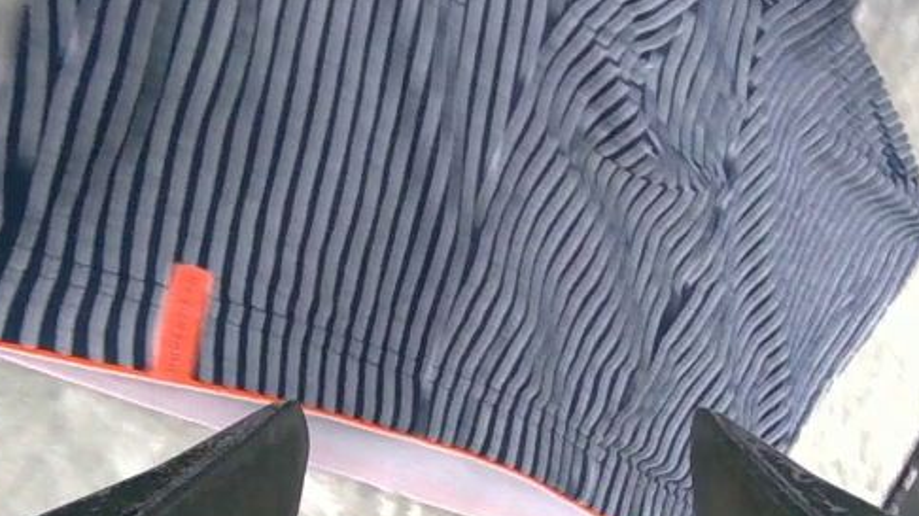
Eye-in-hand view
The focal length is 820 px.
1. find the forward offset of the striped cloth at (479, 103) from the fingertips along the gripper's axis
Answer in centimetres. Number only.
13.5
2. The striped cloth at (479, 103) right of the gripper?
No.
